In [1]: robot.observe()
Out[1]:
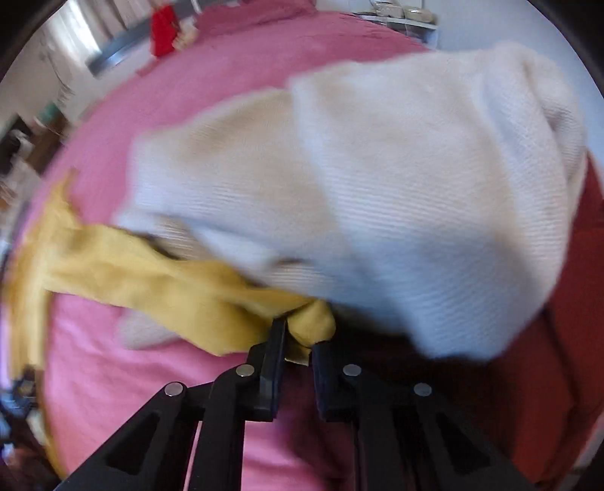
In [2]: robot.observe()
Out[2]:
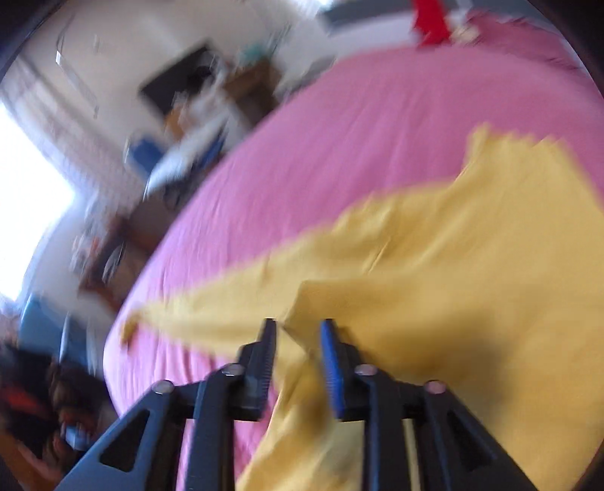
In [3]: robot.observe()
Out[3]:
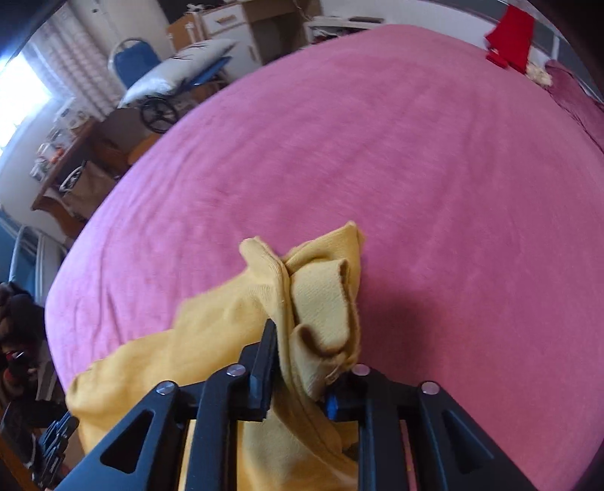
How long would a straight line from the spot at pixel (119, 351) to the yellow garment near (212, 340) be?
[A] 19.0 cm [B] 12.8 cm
[B] 12.8 cm
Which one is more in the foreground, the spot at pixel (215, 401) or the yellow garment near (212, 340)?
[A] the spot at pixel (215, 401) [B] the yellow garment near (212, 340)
[A] the spot at pixel (215, 401)
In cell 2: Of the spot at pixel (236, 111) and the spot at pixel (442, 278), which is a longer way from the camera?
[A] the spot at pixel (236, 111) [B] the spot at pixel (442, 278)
[A] the spot at pixel (236, 111)
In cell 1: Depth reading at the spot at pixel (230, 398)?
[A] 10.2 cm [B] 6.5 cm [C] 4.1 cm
[B] 6.5 cm
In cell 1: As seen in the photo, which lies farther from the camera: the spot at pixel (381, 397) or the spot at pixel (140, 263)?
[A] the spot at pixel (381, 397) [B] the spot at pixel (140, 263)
[B] the spot at pixel (140, 263)
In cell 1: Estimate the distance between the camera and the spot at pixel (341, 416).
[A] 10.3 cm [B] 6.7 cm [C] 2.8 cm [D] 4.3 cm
[B] 6.7 cm
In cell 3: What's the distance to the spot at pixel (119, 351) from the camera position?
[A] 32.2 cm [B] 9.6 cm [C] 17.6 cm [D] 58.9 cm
[C] 17.6 cm
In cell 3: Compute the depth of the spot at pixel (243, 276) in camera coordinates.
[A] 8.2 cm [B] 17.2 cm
[B] 17.2 cm
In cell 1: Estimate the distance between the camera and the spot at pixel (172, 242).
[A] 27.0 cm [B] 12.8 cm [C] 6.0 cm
[B] 12.8 cm
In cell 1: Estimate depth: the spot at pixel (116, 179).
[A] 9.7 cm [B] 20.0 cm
[B] 20.0 cm
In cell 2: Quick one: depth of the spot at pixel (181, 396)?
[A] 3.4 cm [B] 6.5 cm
[B] 6.5 cm
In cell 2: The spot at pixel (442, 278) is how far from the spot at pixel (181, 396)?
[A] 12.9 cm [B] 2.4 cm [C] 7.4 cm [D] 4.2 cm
[A] 12.9 cm
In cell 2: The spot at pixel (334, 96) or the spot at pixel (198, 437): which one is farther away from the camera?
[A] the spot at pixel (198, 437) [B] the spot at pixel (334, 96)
[B] the spot at pixel (334, 96)
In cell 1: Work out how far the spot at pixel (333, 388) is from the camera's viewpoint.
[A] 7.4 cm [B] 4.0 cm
[A] 7.4 cm
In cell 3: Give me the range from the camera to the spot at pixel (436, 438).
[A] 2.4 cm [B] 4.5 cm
[B] 4.5 cm
